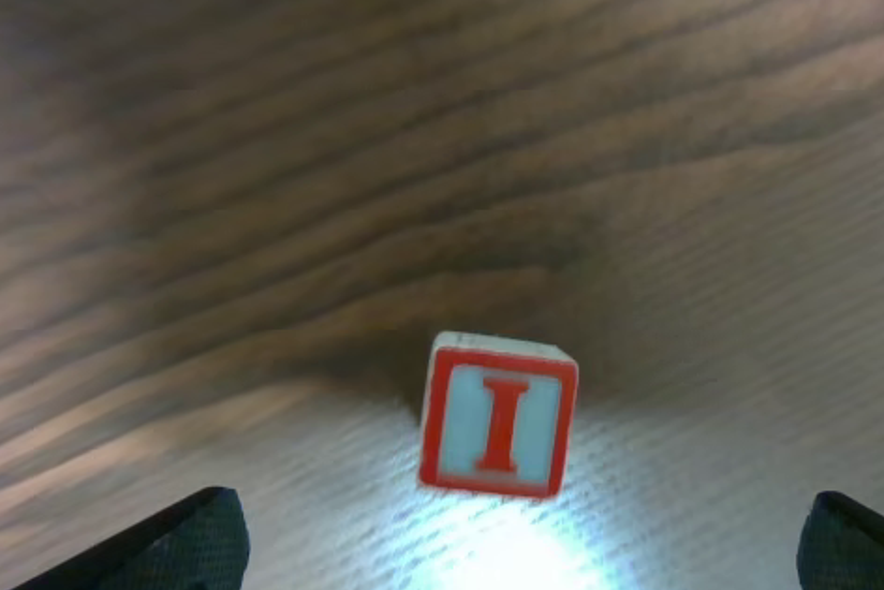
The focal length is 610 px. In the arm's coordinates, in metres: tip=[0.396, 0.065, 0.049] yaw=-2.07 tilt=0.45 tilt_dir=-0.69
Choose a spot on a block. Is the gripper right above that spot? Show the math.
Block: at (502, 381)
Spot straight below the gripper: (499, 471)
Offset right in the image ≈ 0.001 m
Offset up in the image ≈ 0.019 m
Image right, in the arm's axes = (cos(yaw), sin(yaw)) = (cos(-2.07), sin(-2.07)) = (-0.479, -0.878)
Image up, in the arm's axes = (-sin(yaw), cos(yaw)) = (0.878, -0.479)
Move = offset right × image right + offset up × image up = 0.001 × (-0.479, -0.878) + 0.019 × (0.878, -0.479) = (0.016, -0.010) m
Goal = tip + move = (0.396, 0.065) + (0.016, -0.010) = (0.412, 0.055) m
Distance to move = √(0.016² + (-0.010)²) = 0.019 m
Lined up (within 0.02 m)? 0.019 < 0.02, so yes
